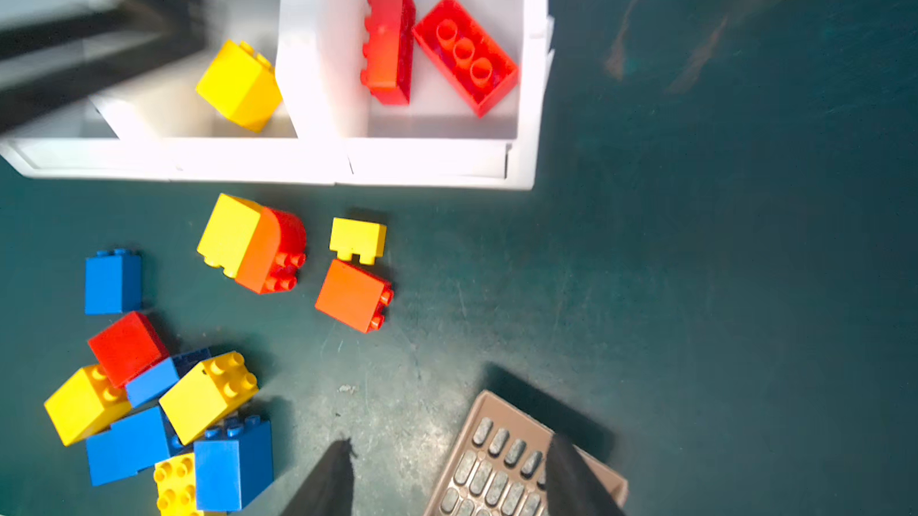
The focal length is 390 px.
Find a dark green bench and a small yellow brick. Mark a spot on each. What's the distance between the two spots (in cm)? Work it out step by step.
Dark green bench: pixel (724, 278), depth ≈ 22.4 cm
Small yellow brick: pixel (358, 240), depth ≈ 24.8 cm
Difference in the image plane ≈ 21.7 cm
Depth difference = 24.8 - 22.4 = 2.4 cm
Distance = √(difference in the image plane² + depth difference²) = √(21.7² + 2.4²) = 21.8 cm
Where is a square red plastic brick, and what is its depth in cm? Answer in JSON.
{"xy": [353, 295], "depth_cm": 24.7}
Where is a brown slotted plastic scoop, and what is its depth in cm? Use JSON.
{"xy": [496, 494], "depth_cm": 23.4}
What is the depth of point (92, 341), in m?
0.27
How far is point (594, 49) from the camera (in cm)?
24.5
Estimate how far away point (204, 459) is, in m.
0.24
